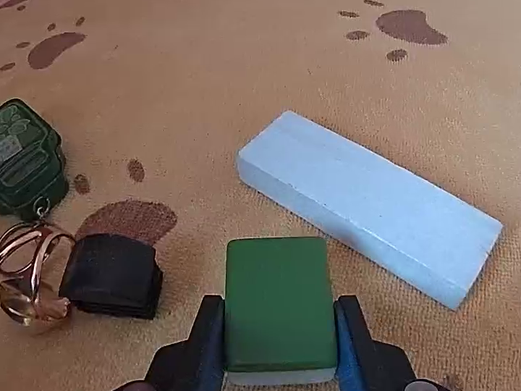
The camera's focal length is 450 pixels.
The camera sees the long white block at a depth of 0.140 metres.
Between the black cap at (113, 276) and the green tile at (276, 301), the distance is 0.048 metres.
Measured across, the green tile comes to 0.028 metres.
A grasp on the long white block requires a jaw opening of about 0.032 metres.
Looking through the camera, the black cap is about 0.122 metres away.
